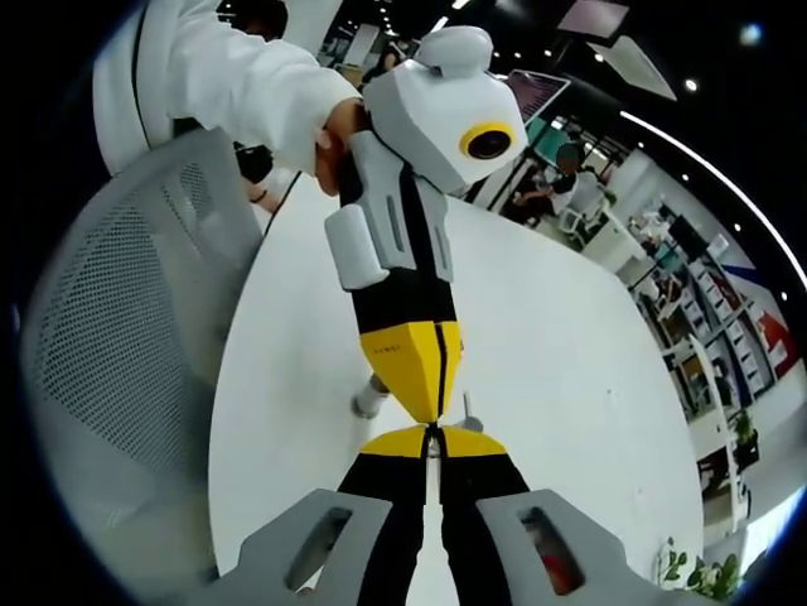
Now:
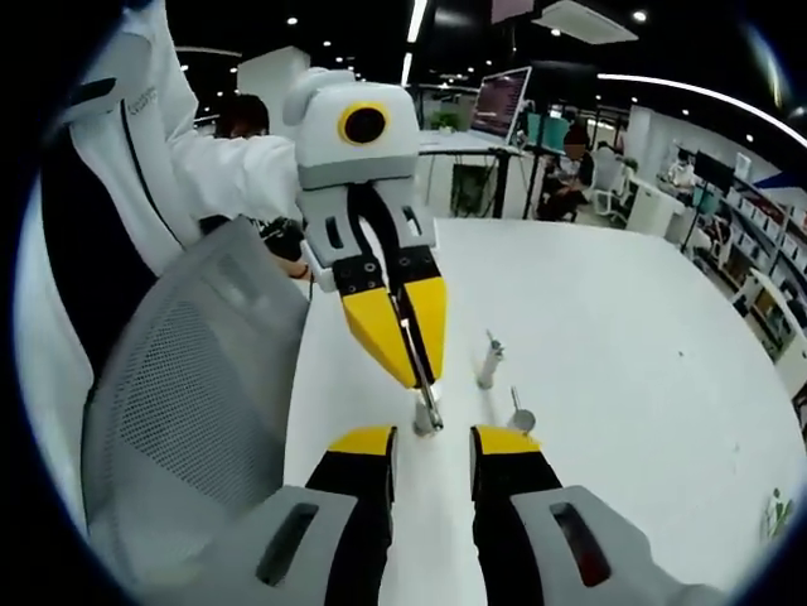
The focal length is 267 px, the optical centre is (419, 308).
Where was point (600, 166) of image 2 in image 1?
[580, 187]
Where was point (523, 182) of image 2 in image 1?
[504, 176]
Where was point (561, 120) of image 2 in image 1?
[562, 134]
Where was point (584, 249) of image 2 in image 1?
[546, 262]
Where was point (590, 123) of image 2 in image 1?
[587, 146]
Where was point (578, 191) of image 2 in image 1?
[548, 200]
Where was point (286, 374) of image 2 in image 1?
[224, 311]
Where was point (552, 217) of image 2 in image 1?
[518, 218]
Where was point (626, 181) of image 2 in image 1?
[599, 210]
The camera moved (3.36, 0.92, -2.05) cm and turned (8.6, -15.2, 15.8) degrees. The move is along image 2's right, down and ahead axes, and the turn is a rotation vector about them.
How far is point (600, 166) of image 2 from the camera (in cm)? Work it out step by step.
Same point in image 1: (580, 187)
Lens distortion: too large to triangulate
Depth by eye ≈ 221.8 cm
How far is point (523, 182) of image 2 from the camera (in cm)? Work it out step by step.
Same point in image 1: (504, 176)
Lens distortion: too large to triangulate
Depth by eye ≈ 180.3 cm
